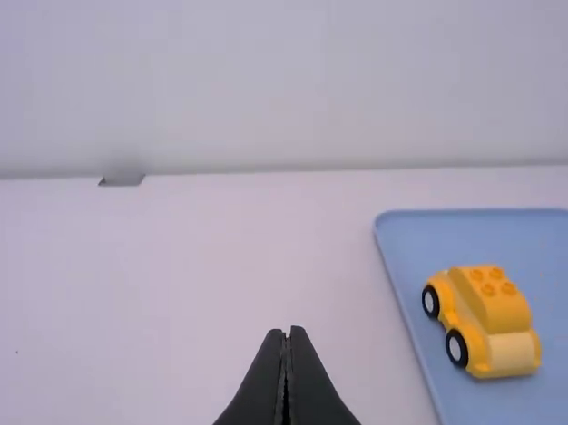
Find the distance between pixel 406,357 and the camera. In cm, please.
about 28.9 centimetres
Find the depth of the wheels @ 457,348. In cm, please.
about 27.1 centimetres
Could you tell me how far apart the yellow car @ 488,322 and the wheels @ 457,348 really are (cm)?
about 3.4 centimetres
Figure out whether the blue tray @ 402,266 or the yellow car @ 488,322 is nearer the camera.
the yellow car
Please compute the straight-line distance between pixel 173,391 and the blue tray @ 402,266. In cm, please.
about 24.8 centimetres
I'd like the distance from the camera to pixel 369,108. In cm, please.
about 53.8 centimetres
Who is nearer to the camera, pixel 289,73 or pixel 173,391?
pixel 173,391
